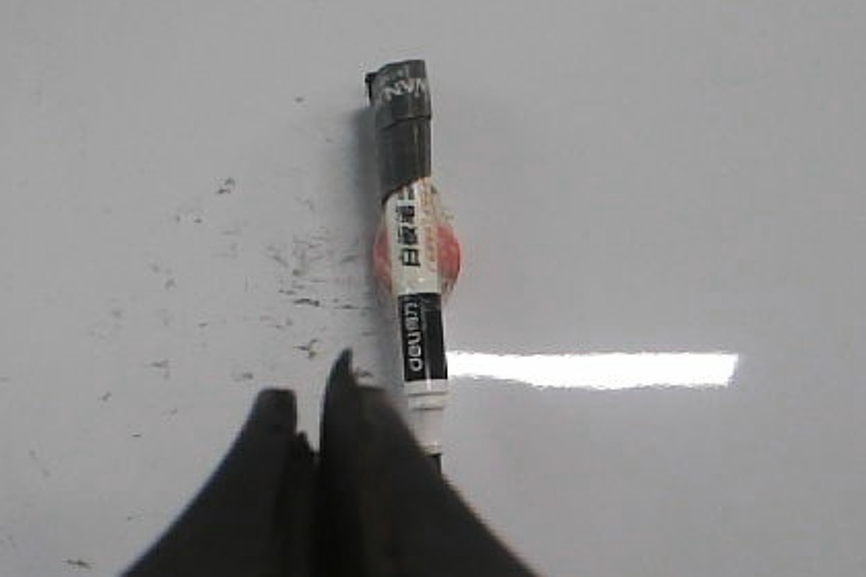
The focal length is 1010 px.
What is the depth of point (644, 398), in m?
0.34
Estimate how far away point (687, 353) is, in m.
0.34
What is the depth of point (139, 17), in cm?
36.7
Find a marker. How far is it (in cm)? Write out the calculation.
Pixel: (415, 244)
Edges: (376, 264), (456, 259)
Size in the image = sqrt((456 - 376)**2 + (264 - 259)**2) = 80 px
Real size ~ 2.6 cm
Depth = focal length * real size / size in the image = 1010 * 2.6 / 80 = 32.8 cm
